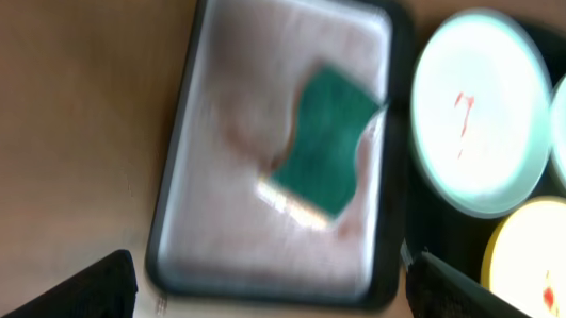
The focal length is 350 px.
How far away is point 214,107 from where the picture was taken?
0.270 m

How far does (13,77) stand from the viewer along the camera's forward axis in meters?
0.239

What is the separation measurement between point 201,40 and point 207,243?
0.159 metres

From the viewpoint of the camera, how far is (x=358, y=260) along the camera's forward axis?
0.292 metres

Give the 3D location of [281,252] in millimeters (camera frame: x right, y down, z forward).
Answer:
(-1, 73, 274)

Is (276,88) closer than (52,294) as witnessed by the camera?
No

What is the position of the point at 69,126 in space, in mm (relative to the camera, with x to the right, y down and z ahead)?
(-156, -24, 247)

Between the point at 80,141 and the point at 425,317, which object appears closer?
the point at 425,317

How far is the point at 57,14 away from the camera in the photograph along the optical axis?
0.828ft

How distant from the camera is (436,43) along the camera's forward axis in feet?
1.025

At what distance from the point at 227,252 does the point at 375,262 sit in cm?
12.1

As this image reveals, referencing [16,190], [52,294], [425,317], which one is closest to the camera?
[52,294]

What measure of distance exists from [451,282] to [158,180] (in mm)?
227

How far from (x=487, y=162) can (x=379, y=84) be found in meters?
0.134

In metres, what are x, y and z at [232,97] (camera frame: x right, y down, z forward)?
(-0.040, -0.050, 0.276)

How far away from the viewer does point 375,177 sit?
0.304m

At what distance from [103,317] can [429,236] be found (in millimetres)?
293

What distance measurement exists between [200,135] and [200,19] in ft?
0.311

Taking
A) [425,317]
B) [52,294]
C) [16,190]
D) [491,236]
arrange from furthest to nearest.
[491,236]
[16,190]
[425,317]
[52,294]

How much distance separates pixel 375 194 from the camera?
30.1 cm

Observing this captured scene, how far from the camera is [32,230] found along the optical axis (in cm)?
23.3

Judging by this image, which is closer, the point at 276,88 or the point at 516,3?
the point at 276,88

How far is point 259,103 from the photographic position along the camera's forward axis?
0.282 m
